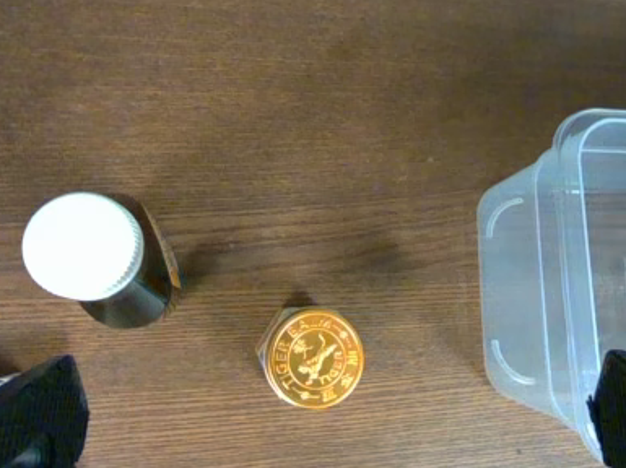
Query: Would it be wrong to say the white cap located at (80, 241) is in the left half of the picture?
Result: No
Query: Mirror this picture across its vertical midline: is the white cap located at (80, 241) now left or right of centre?
Result: Right
